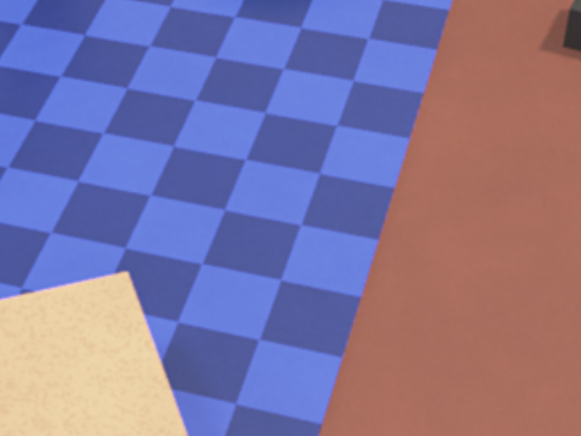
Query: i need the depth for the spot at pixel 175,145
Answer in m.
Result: 0.741 m
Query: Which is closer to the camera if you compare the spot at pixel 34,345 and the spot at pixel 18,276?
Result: The spot at pixel 34,345
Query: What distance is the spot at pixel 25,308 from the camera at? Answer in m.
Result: 0.598 m
